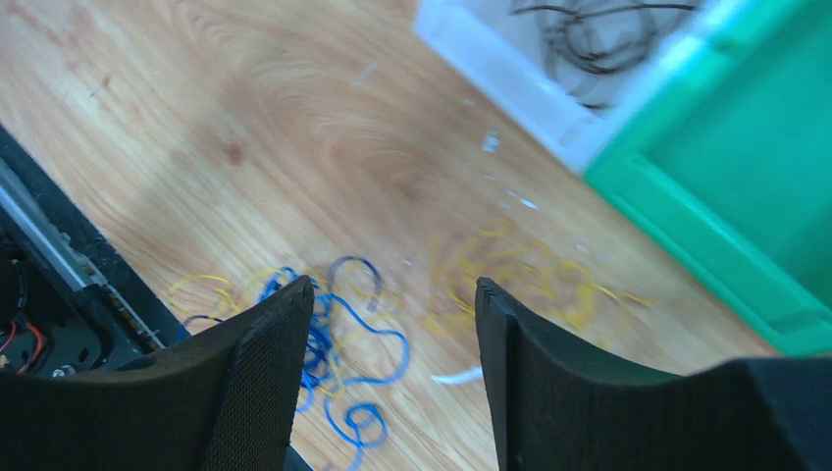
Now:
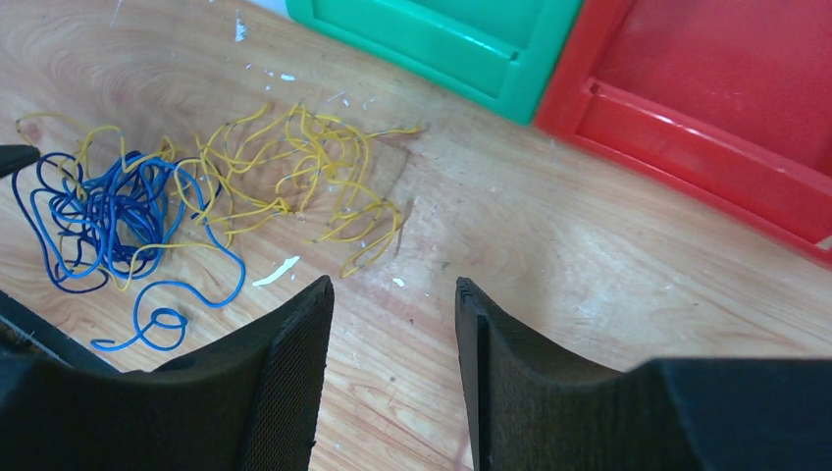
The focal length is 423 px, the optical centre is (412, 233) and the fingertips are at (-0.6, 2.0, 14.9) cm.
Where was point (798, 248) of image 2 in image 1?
out of view
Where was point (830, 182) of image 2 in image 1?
out of view
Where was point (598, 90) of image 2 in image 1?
out of view
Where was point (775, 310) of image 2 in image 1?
out of view
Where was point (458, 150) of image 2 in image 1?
[682, 331]
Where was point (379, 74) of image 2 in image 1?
[623, 236]
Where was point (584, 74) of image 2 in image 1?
out of view
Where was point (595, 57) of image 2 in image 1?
out of view
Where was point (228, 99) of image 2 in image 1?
[457, 199]
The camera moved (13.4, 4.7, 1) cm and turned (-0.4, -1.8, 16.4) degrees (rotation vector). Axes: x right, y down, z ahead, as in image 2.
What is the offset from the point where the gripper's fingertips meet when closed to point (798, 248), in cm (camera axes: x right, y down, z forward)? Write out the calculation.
In image 1: out of view, so can't triangulate
Estimated depth ≈ 14.3 cm
Right of the camera ≈ 13.2 cm
Down from the camera ≈ 0.5 cm
Offset = (right, down, depth) − fingertips = (13.2, 0.5, 14.3) − (-0.6, 2.0, 14.9) = (13.8, -1.5, -0.6) cm
Is that point where the fingertips would close? no
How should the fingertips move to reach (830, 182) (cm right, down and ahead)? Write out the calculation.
In image 1: out of view, so can't triangulate
Estimated depth ≈ 13.0 cm
Right of the camera ≈ 13.0 cm
Down from the camera ≈ -1.6 cm
Offset = (right, down, depth) − fingertips = (13.0, -1.6, 13.0) − (-0.6, 2.0, 14.9) = (13.6, -3.6, -1.9) cm
Is that point where the fingertips would close? no
